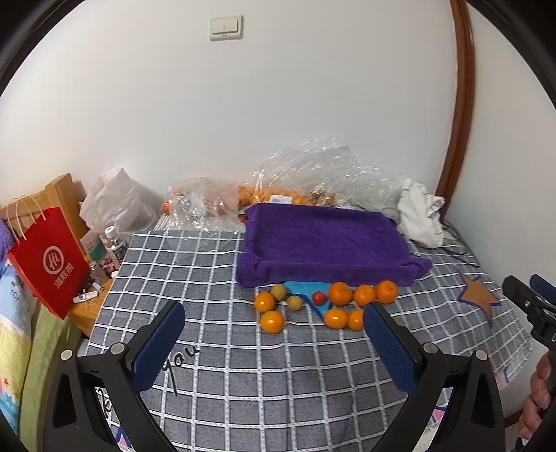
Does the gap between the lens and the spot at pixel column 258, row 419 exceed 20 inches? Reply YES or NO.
NO
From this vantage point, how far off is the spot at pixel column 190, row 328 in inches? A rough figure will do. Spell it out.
Eleven inches
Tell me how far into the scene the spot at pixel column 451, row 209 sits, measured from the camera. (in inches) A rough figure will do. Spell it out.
Twenty-four inches
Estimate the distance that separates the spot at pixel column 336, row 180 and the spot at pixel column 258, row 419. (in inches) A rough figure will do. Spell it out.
Twenty-three inches
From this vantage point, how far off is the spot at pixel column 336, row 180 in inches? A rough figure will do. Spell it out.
Twenty-three inches
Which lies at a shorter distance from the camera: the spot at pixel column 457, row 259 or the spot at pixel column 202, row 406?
The spot at pixel column 202, row 406
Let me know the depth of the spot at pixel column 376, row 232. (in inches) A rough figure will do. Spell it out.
Twenty inches
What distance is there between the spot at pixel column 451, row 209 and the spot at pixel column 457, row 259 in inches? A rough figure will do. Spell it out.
Twelve inches
